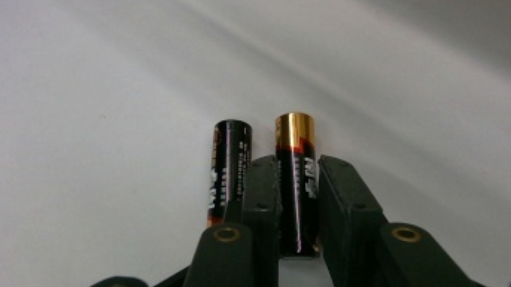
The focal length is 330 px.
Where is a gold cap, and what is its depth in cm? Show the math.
Location: (295, 137)
Edges: (276, 132), (313, 132)
Size in pixels = 313 − 276 = 37 px
True size ≈ 1.1 cm
Depth = focal length × true size ÷ size in pixels = 330 × 1.1 ÷ 37 = 9.8 cm
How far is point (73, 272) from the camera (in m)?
0.110
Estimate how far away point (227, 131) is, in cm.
11.6
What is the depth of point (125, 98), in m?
0.135
